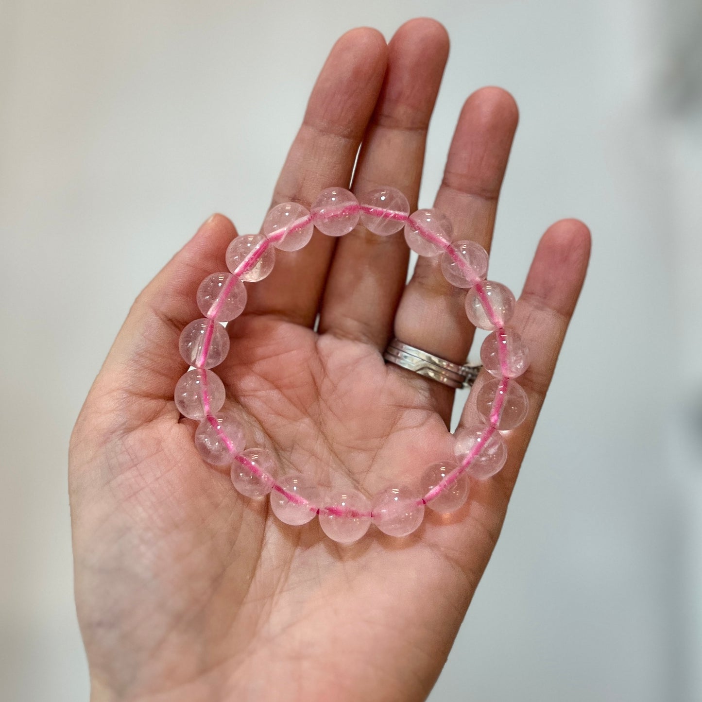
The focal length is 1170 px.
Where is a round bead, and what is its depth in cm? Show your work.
Position in the image: (449, 491)
Edge pixels: (435, 463), (455, 511)
Size in the image = √((455 − 435)² + (511 − 463)²) = 52 px
True size ≈ 1.0 cm
Depth = focal length × true size ÷ size in the image = 1170 × 1.0 ÷ 52 = 22.5 cm
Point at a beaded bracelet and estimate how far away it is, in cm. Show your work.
Position in the image: (262, 462)
Edge pixels: (256, 235), (455, 507)
Size in the image = √((455 − 256)² + (507 − 235)²) = 337 px
True size ≈ 6.7 cm
Depth = focal length × true size ÷ size in the image = 1170 × 6.7 ÷ 337 = 23.3 cm
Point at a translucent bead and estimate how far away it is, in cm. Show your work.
Position in the image: (481, 451)
Edge pixels: (461, 429), (498, 470)
Size in the image = √((498 − 461)² + (470 − 429)²) = 55 px
True size ≈ 1.1 cm
Depth = focal length × true size ÷ size in the image = 1170 × 1.1 ÷ 55 = 23.4 cm
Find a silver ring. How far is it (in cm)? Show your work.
Position in the image: (431, 365)
Edge pixels: (385, 350), (474, 380)
Size in the image = √((474 − 385)² + (380 − 350)²) = 94 px
True size ≈ 2.0 cm
Depth = focal length × true size ÷ size in the image = 1170 × 2.0 ÷ 94 = 24.9 cm
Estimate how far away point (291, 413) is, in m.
0.238
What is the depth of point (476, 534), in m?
0.226
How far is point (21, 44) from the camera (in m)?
0.302
